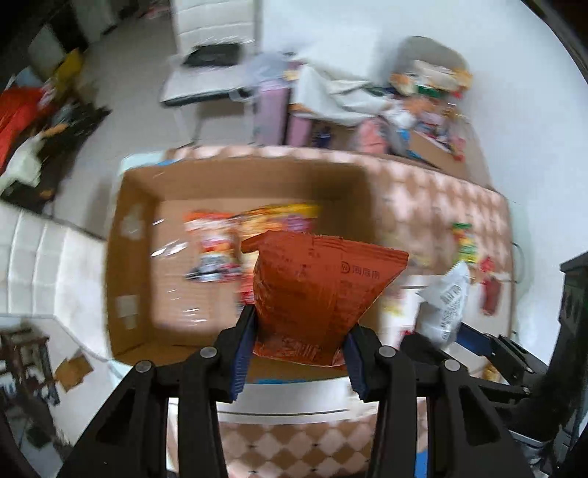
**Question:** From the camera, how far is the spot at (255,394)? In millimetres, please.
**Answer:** The depth is 300 millimetres.

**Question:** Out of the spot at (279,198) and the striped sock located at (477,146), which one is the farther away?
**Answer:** I can't spot any striped sock.

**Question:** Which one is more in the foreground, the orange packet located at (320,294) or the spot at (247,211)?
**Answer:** The orange packet located at (320,294).

